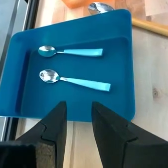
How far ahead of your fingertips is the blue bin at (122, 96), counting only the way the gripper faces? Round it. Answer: about 16 centimeters
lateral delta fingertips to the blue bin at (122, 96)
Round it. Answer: right 9 centimeters
